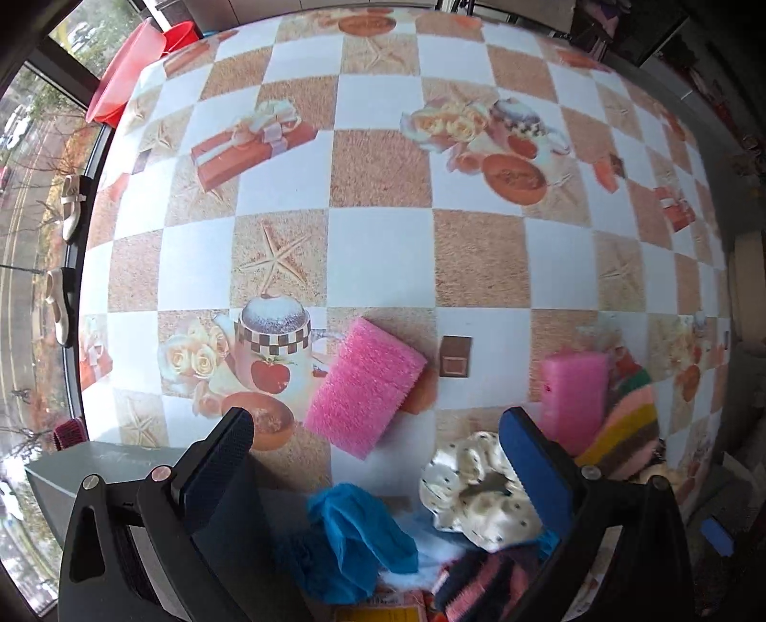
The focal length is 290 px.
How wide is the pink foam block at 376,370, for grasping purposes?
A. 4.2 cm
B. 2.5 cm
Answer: A
